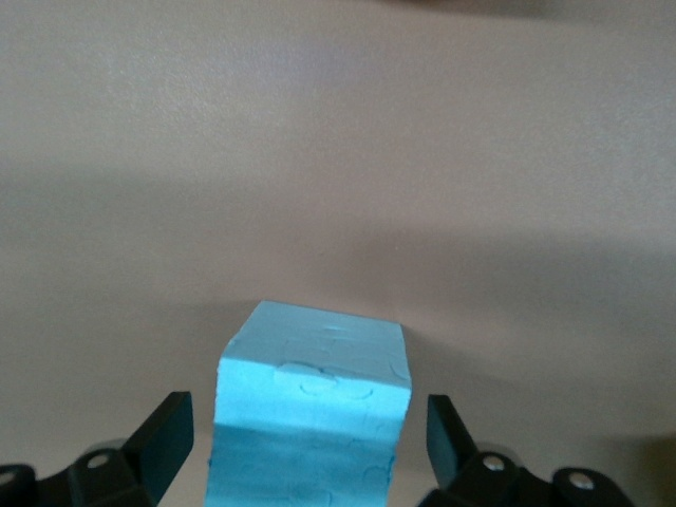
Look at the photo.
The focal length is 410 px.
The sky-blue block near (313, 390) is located 45mm from the end effector's fingertips.
